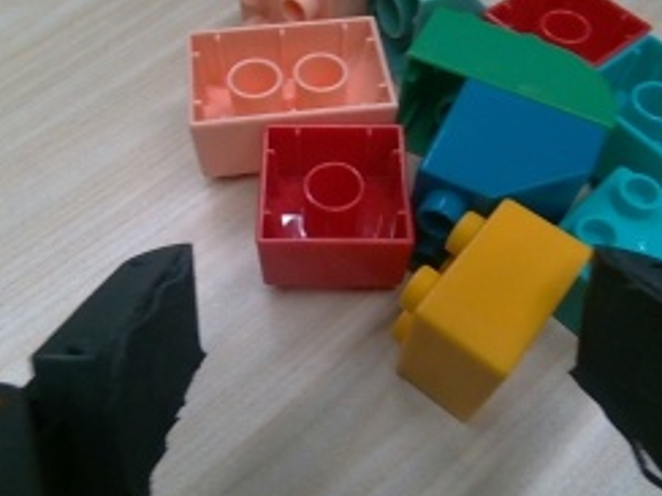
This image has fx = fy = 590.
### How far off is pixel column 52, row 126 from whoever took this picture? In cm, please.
Around 16.4 cm

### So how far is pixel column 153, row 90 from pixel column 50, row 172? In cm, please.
Around 3.7 cm

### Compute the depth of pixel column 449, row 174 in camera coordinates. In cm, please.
Around 11.9 cm

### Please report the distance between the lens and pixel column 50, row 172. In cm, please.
Around 15.6 cm

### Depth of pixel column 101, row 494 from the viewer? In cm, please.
Around 6.8 cm

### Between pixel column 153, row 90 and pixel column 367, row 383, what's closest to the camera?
Pixel column 367, row 383

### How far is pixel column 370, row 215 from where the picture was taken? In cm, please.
Around 13.3 cm

